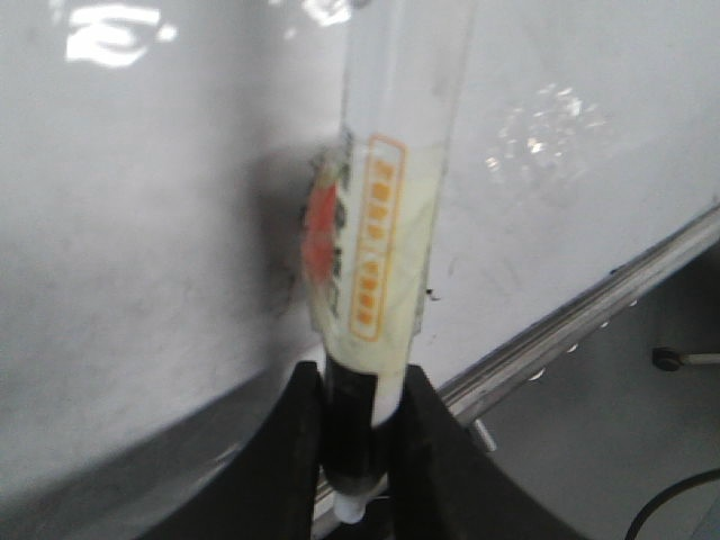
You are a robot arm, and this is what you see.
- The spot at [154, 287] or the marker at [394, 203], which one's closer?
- The marker at [394, 203]
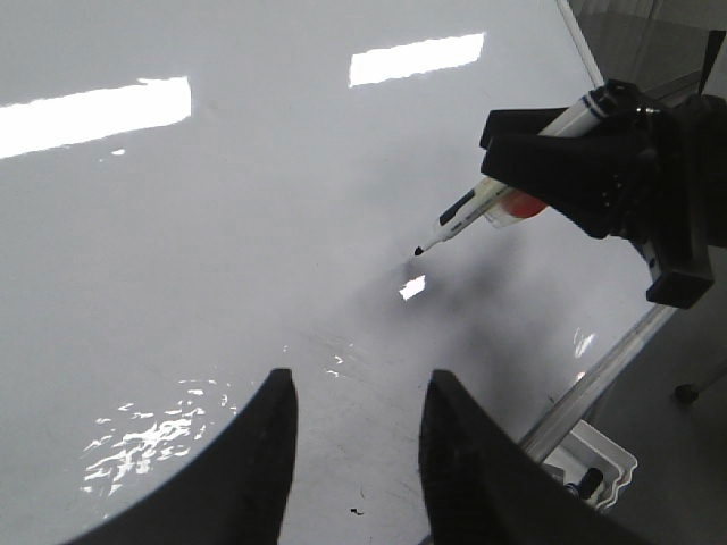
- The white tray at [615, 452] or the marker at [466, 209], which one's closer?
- The marker
